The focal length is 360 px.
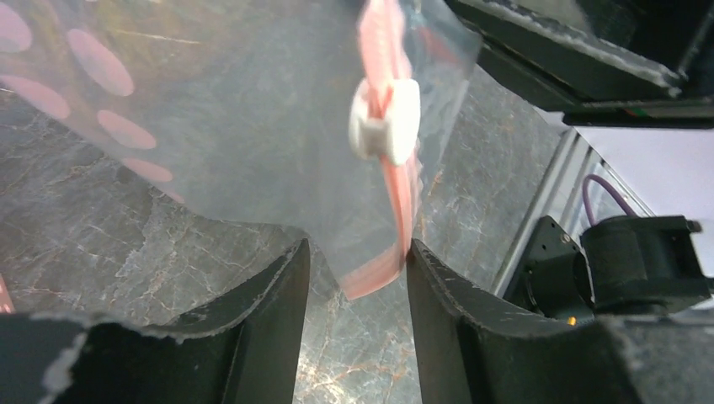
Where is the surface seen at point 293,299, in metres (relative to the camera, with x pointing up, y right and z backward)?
(-0.029, -0.021, -0.110)

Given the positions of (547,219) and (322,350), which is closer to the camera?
(322,350)

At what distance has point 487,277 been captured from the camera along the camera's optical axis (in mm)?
380

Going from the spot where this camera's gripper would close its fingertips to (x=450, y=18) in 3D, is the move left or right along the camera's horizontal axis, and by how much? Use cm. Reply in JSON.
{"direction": "right", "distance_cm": 2.4}

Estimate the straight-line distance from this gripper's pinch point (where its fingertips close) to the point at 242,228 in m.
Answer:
0.16

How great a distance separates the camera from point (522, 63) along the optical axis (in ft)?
0.32

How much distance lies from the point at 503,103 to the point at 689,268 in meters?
0.31

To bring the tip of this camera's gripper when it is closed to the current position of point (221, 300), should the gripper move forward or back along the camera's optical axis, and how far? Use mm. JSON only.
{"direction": "back", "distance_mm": 62}

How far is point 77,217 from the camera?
0.24 m

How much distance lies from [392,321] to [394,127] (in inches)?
10.78

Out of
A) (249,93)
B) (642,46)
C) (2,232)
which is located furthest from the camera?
(249,93)

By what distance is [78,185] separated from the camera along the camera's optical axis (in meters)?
0.25

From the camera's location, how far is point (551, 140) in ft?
1.76

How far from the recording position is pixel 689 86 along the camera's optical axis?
0.253ft

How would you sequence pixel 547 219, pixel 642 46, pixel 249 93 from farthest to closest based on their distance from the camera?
pixel 547 219
pixel 249 93
pixel 642 46

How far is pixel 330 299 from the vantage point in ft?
0.97

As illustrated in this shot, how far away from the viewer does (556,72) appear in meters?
0.09

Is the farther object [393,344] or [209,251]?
[393,344]

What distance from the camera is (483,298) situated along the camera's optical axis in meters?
0.09

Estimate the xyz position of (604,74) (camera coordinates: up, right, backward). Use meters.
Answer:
(0.029, 0.055, -0.082)

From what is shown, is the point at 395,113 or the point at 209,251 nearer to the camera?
the point at 395,113

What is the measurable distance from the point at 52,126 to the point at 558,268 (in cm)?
44.3

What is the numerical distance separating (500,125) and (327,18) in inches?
10.27

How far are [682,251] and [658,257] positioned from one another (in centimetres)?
1.8

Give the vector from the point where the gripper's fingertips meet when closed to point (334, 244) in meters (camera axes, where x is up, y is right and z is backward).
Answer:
(-0.017, -0.023, -0.167)

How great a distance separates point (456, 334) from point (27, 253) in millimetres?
269

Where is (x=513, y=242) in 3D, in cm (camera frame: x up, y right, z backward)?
(-4.6, 17.2, -41.7)
